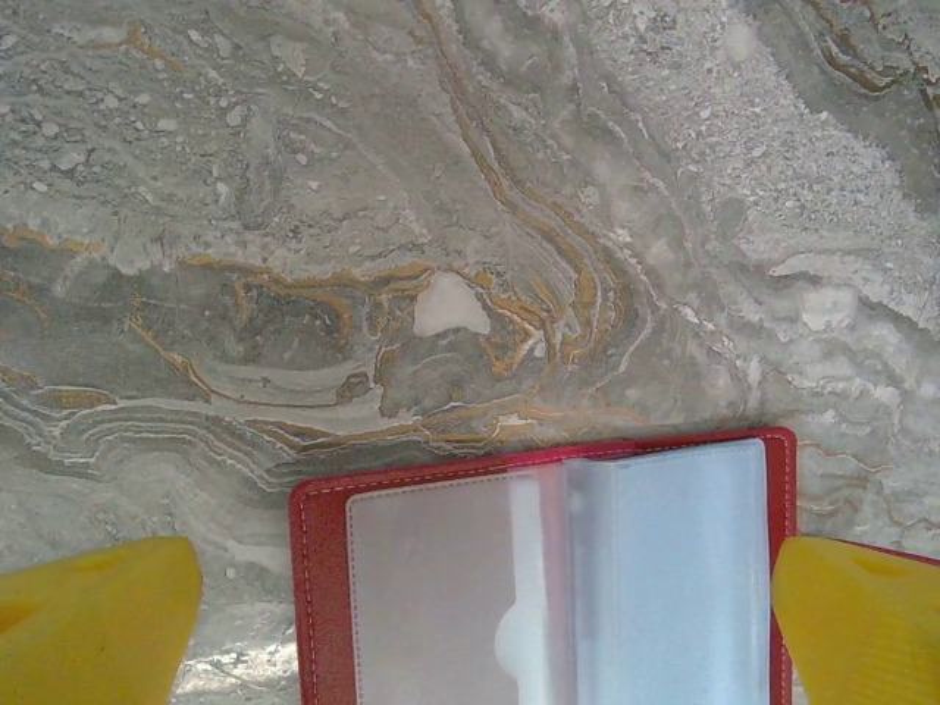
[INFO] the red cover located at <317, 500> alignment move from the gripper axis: Left by 1.6 in and down by 0.9 in.
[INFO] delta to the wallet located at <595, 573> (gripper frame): Right by 1.3 in, down by 2.5 in and forward by 2.3 in.
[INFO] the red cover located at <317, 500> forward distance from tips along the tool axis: 1.7 in.
